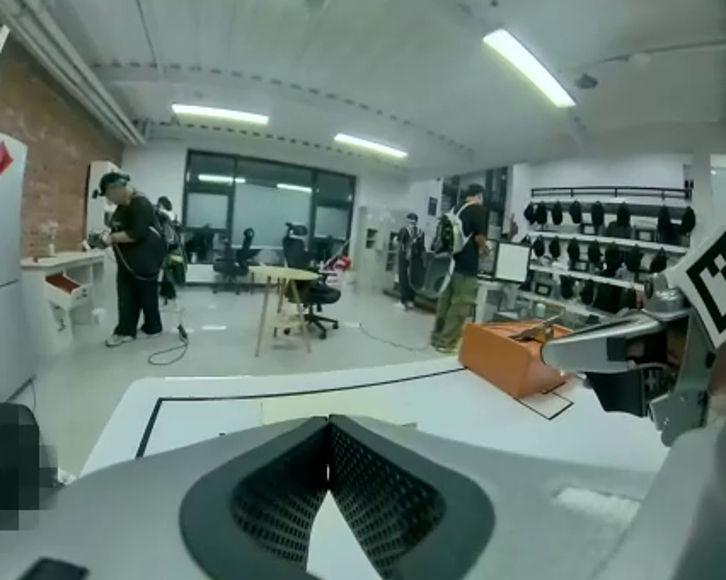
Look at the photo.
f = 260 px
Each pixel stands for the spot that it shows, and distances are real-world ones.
Checking: how far is the point at (142, 284) from the point at (414, 200)?
approx. 5.30 metres
Compute the depth of the point at (501, 244) in camera coordinates.
approx. 2.71 metres
How far does the point at (515, 270) sit from the point at (501, 244)?
approx. 0.32 metres
What's the distance from my viewpoint to the point at (195, 430)?
approx. 0.21 metres
What is the true 3D distance from the point at (195, 430) to the point at (501, 91)?
approx. 3.59 metres
Give me the range from the camera to the point at (515, 270).
approx. 2.70 metres
